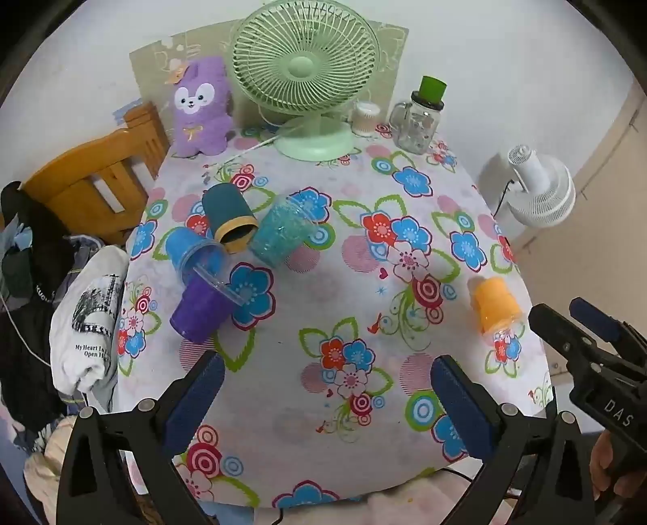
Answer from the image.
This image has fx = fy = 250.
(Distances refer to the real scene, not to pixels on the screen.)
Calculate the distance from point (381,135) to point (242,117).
That's roughly 0.341 meters.
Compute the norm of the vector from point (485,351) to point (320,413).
That's roughly 0.261 meters.
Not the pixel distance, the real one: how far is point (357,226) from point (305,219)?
approx 0.103 meters
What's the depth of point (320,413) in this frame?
Its depth is about 0.271 meters.
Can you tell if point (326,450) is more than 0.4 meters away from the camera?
No.
